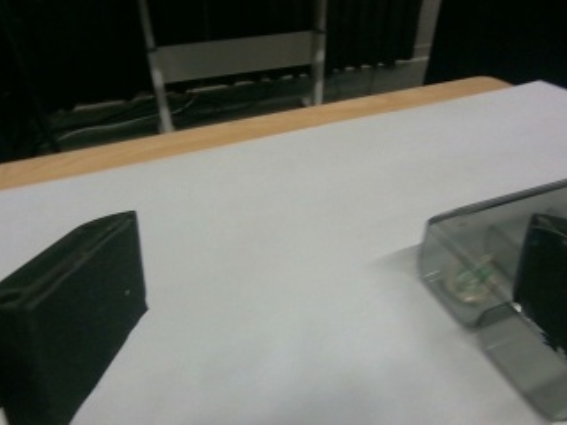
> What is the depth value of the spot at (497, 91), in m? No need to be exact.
0.6 m
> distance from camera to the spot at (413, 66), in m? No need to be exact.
2.6 m
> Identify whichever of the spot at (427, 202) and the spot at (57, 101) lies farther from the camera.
the spot at (57, 101)
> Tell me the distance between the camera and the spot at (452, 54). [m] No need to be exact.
1.4 m
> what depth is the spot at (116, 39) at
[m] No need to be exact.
1.9 m
